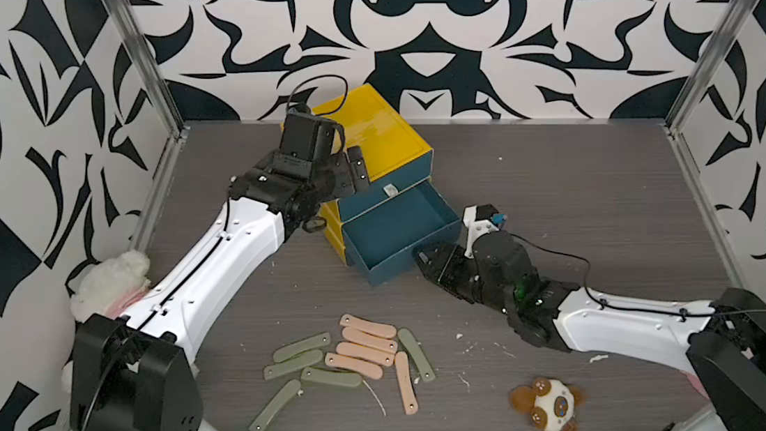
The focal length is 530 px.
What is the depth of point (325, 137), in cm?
66.1
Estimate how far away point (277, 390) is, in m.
0.845
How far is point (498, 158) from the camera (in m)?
1.170
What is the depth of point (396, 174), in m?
0.853
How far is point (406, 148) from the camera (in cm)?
89.8
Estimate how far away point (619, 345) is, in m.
0.576
